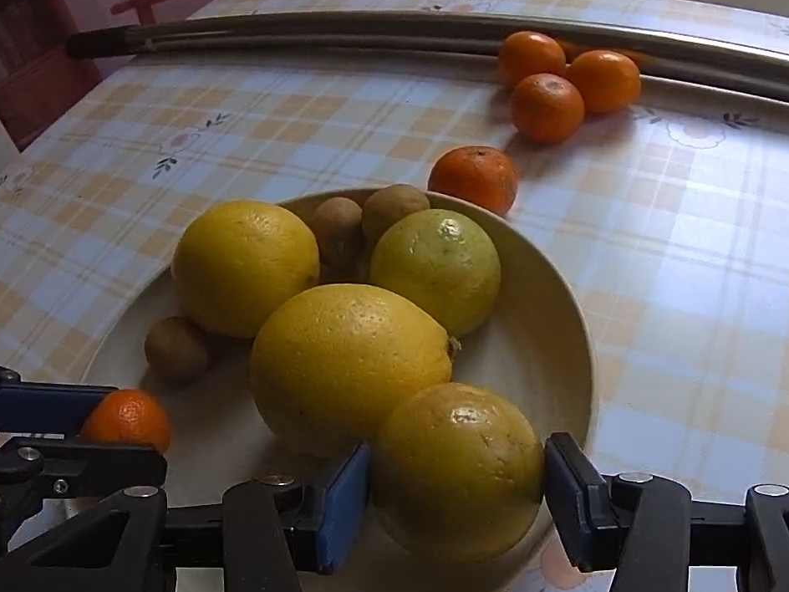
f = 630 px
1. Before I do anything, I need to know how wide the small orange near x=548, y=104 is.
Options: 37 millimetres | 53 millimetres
37 millimetres
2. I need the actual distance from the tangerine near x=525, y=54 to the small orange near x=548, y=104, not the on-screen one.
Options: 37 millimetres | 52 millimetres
52 millimetres
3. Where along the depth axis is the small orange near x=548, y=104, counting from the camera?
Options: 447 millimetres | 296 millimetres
296 millimetres
